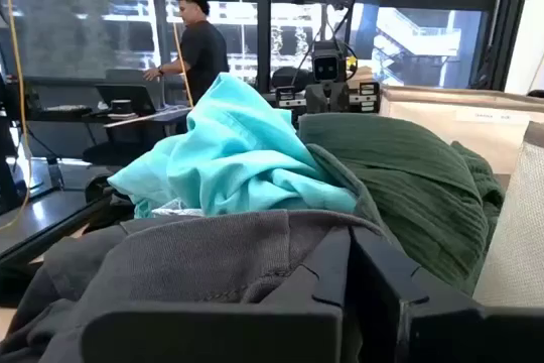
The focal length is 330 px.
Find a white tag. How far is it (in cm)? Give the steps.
Position in the image: (469, 115)
Edge pixels: (456, 113), (530, 117)
Size in the image = sqrt((530 - 456)^2 + (117 - 113)^2) = 74 px
True size: about 9.9 cm
Depth = focal length * true size / size in the image = 330 * 9.9 / 74 = 44.1 cm
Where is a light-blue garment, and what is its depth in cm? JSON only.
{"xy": [237, 166], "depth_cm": 19.2}
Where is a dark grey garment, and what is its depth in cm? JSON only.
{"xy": [167, 258], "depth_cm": 12.2}
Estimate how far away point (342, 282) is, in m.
0.067
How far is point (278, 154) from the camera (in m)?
0.211
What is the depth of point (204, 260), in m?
0.121
